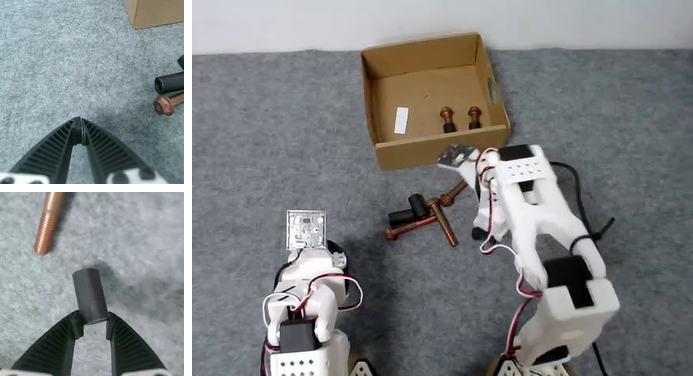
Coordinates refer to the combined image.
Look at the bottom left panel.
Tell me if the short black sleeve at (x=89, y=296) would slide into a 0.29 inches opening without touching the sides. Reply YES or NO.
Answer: NO
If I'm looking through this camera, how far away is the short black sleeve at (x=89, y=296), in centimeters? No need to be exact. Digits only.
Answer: 11
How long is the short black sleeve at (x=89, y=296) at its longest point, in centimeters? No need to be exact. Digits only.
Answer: 3
